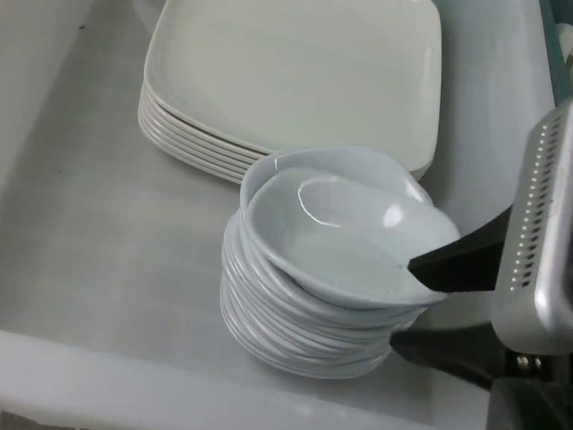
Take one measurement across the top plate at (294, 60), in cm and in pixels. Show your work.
Actual span ≈ 24.5 cm
Edges: (151, 42), (440, 81)
Span in pixels = sqrt((440 - 151)^2 + (81 - 42)^2) = 292 px
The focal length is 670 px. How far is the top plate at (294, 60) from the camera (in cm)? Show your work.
Depth = focal length * actual span / span in pixels = 670 * 24.5 / 292 = 56.2 cm
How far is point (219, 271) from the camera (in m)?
0.501
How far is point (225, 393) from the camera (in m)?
0.300
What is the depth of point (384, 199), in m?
0.433
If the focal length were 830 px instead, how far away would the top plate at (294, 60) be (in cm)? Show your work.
Depth = focal length * actual span / span in pixels = 830 * 24.5 / 292 = 69.6 cm
